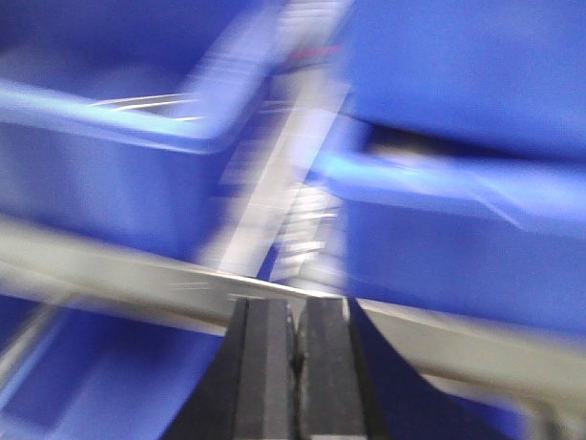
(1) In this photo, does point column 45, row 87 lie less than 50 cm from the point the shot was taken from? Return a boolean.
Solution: false
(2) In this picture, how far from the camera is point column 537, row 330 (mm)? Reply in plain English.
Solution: Point column 537, row 330 has a depth from the camera of 375 mm.
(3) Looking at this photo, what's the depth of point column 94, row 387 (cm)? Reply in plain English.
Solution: Point column 94, row 387 sits 90 cm from the camera.
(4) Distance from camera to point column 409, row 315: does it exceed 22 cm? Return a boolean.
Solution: true
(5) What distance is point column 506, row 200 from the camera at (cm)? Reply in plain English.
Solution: Seen from the camera, point column 506, row 200 lies at a depth of 28 cm.
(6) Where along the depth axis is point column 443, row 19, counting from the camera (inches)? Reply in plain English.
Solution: From where the picture was taken, point column 443, row 19 is about 11 in away.
